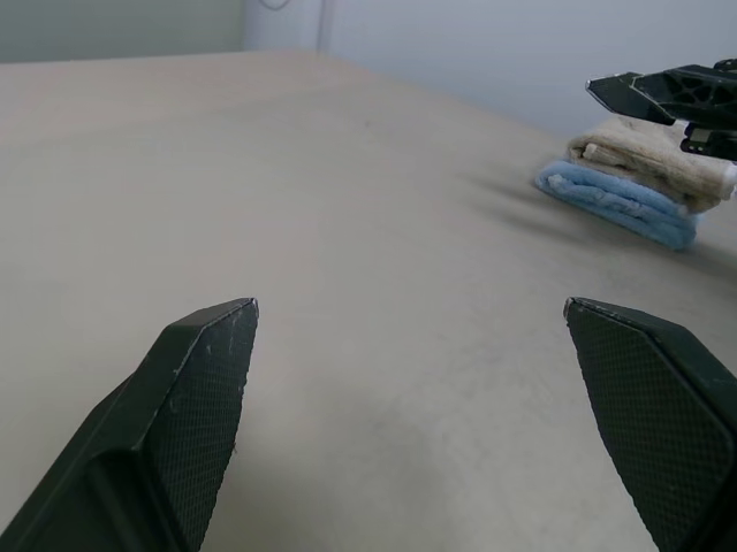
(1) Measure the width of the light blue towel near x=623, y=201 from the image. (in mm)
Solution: 39mm.
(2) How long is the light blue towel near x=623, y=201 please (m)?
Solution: 0.148m.
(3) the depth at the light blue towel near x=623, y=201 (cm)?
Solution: 42.1cm.
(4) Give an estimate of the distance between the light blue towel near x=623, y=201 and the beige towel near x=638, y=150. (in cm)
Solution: 4.8cm.
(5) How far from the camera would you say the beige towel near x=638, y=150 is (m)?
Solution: 0.412m.
